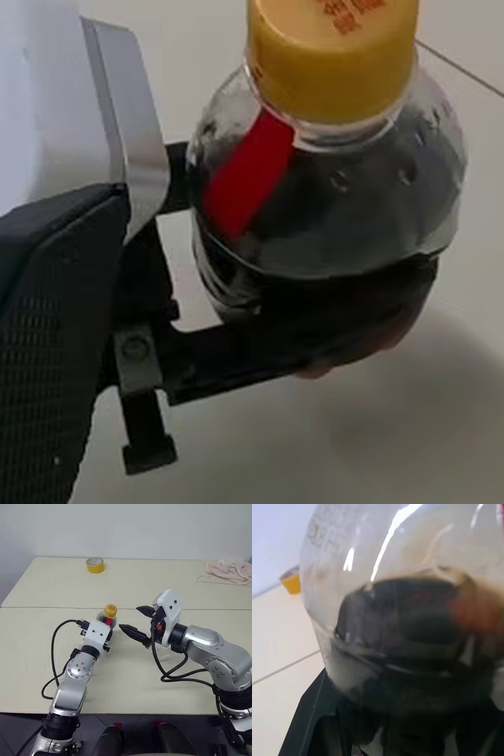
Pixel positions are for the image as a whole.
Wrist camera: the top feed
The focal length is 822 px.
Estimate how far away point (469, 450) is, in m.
0.248
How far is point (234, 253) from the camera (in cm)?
16.1
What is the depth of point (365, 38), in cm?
12.2
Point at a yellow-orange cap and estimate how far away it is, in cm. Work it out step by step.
Position in the image: (329, 19)
Edge pixels: (248, 30), (415, 30)
Size in pixels = 415 − 248 = 167 px
Physical size ≈ 2.6 cm
Depth = focal length × physical size ÷ size in pixels = 822 × 2.6 ÷ 167 = 12.8 cm
